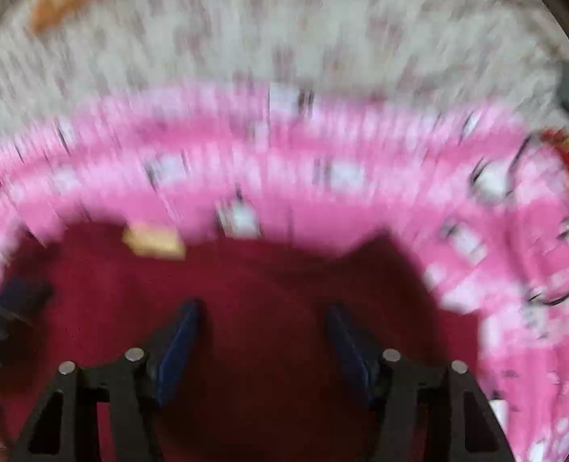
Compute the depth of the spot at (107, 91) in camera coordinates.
About 24.4 centimeters
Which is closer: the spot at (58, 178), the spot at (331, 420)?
The spot at (331, 420)
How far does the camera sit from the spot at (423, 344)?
About 10.0 centimeters
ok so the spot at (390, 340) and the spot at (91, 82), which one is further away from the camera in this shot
The spot at (91, 82)
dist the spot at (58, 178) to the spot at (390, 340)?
About 43.8 centimeters
